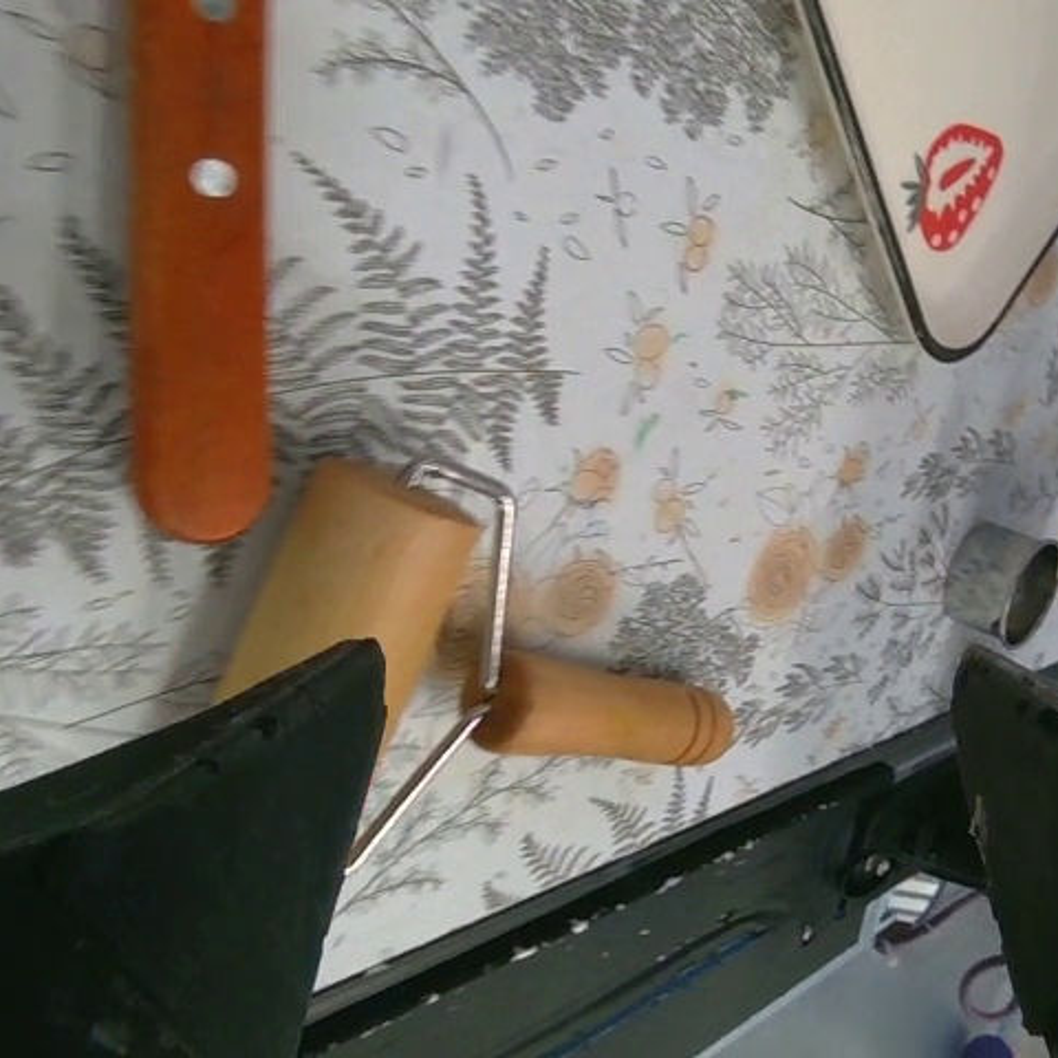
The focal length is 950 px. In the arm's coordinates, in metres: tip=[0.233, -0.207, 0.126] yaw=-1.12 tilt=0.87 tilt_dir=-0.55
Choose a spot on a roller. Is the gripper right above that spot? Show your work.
Roller: pixel (366, 571)
Going straight down, the gripper lands at: (389, 508)
Gap right in the image ≈ -0.007 m
Gap up in the image ≈ -0.013 m
Image right, in the arm's axes = (cos(yaw), sin(yaw)) = (cos(-1.12), sin(-1.12)) = (0.436, -0.900)
Image up, in the arm's axes = (-sin(yaw), cos(yaw)) = (0.900, 0.436)
Move = gap right × image right + gap up × image up = -0.007 × (0.436, -0.900) + (-0.013) × (0.900, 0.436) = (-0.015, 0.001) m
Goal = tip + move = (0.233, -0.207) + (-0.015, 0.001) = (0.218, -0.206) m
Length of the move = √((-0.015)² + 0.001²) = 0.015 m
Lined up (within 0.02 m)? 0.015 < 0.02, so yes
